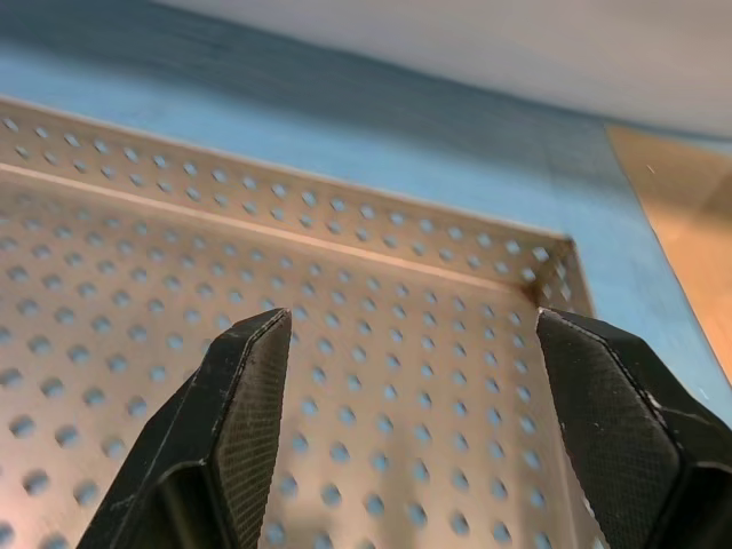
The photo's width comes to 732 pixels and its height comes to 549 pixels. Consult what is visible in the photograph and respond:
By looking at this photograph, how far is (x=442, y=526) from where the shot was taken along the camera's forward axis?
0.15 metres

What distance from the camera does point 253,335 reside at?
0.08m

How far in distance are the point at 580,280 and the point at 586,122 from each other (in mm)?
274

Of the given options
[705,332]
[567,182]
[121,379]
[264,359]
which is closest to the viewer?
[264,359]

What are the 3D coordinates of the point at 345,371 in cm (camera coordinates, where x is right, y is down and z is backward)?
(-0.4, 4.0, -18.5)

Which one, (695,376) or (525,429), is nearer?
(525,429)

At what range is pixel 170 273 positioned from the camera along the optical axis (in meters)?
0.20

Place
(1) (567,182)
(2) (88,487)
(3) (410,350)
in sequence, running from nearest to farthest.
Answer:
(2) (88,487) → (3) (410,350) → (1) (567,182)

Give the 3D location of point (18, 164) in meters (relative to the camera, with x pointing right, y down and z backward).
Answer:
(-0.171, -0.055, -0.226)

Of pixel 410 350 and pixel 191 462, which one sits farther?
pixel 410 350

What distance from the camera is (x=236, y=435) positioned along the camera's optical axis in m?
0.07

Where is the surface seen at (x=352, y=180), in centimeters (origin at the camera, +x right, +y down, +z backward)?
(-0.3, -5.8, -27.8)

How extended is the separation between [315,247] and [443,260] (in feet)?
0.22

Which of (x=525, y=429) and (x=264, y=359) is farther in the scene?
(x=525, y=429)

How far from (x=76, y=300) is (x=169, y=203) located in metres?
0.07

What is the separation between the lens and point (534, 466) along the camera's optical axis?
16.9 centimetres

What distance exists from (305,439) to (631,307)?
19.0cm

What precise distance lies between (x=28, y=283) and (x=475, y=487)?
195 mm

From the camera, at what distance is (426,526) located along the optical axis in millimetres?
148

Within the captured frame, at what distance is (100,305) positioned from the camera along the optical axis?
0.607 feet

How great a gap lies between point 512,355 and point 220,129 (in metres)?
0.22

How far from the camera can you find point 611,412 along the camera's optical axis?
0.07 metres

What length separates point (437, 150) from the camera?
324 mm
